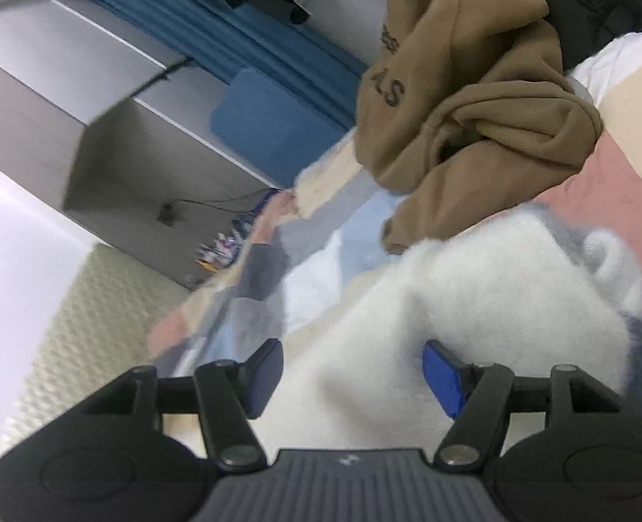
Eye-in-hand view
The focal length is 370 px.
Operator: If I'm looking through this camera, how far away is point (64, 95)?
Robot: 113.6 cm
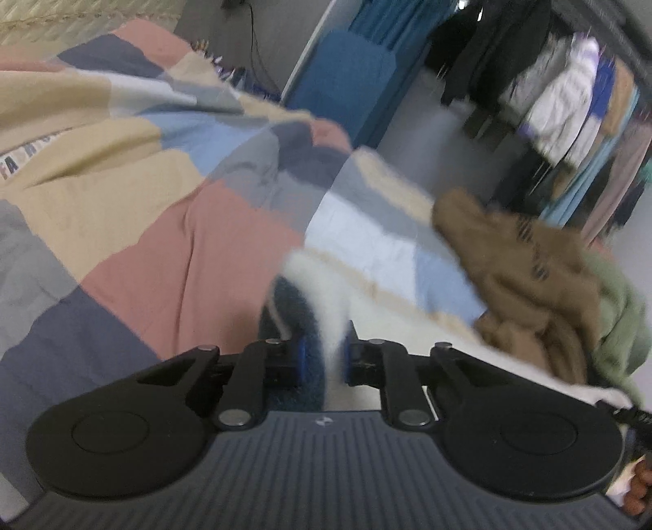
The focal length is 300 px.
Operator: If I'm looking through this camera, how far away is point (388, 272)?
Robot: 44.2 cm
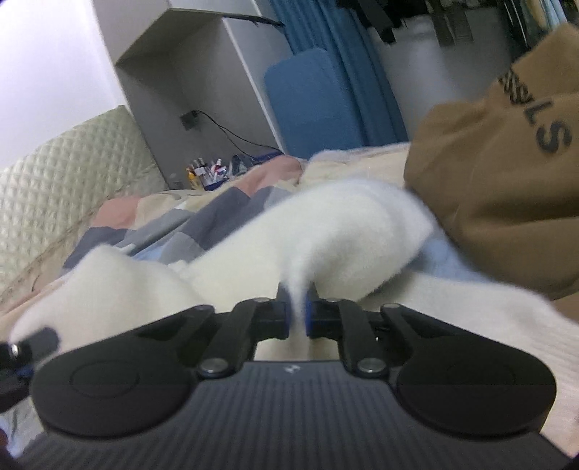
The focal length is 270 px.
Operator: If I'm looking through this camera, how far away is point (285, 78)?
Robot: 121.2 cm
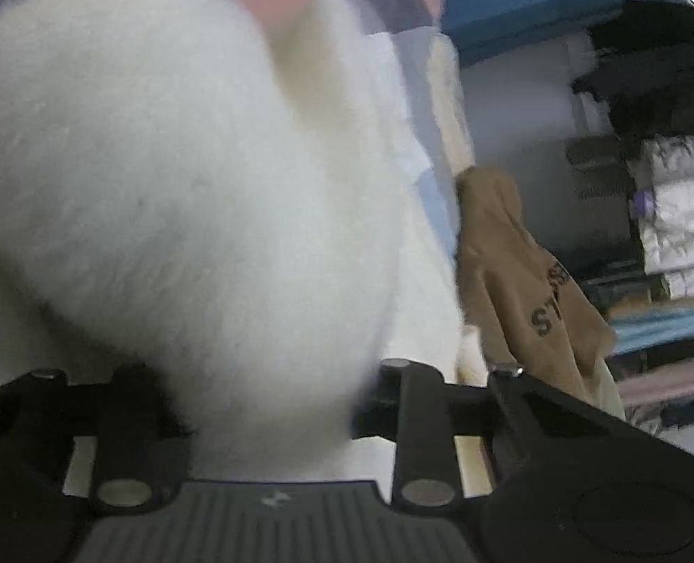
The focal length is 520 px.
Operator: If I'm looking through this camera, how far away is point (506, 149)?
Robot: 242.4 cm
